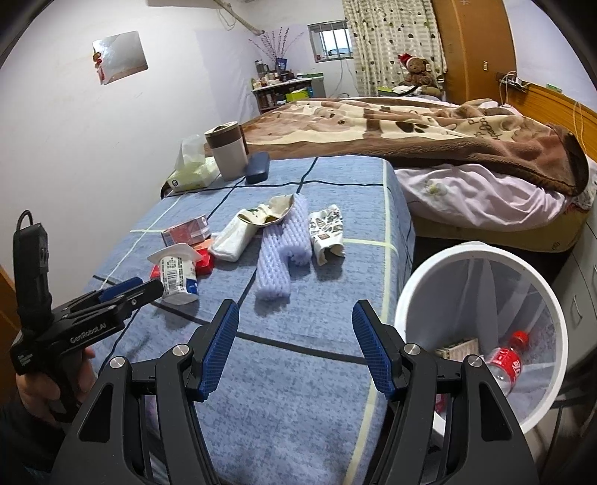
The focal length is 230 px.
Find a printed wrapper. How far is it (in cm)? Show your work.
Location: (327, 230)
Edges: (310, 238), (342, 232)
Size in pixels = √((342 − 310)² + (238 − 232)²) = 33 px
True size ≈ 4.1 cm
Depth = focal length × true size ÷ size in pixels = 230 × 4.1 ÷ 33 = 28.6 cm
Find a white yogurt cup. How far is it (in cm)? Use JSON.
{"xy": [176, 277], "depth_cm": 24.6}
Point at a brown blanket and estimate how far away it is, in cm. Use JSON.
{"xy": [410, 127], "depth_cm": 75.9}
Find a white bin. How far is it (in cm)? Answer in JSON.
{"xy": [410, 294], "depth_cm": 21.4}
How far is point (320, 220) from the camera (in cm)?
30.7
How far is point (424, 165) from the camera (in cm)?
53.0
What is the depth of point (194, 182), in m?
0.546
